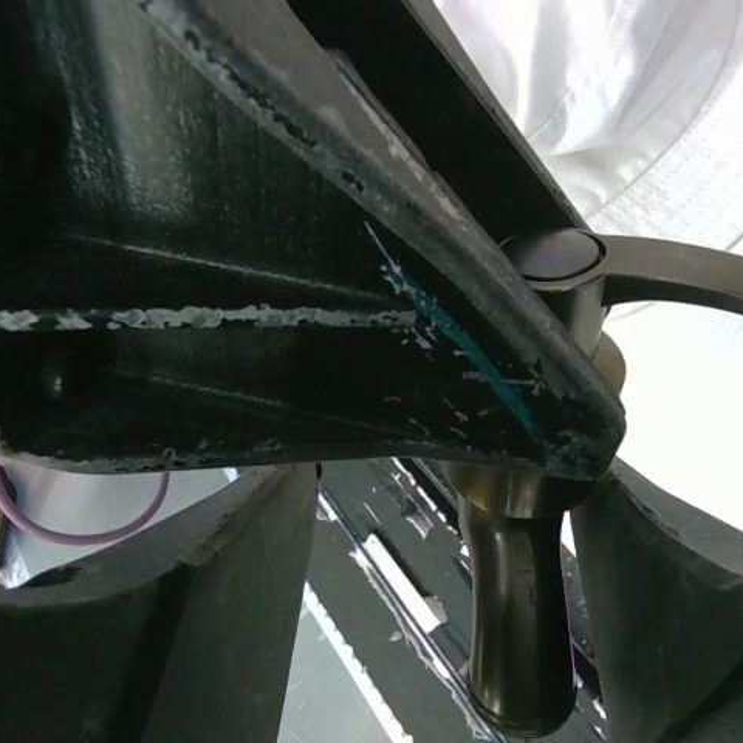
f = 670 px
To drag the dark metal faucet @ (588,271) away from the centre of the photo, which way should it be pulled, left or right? right
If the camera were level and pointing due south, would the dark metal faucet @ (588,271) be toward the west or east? west
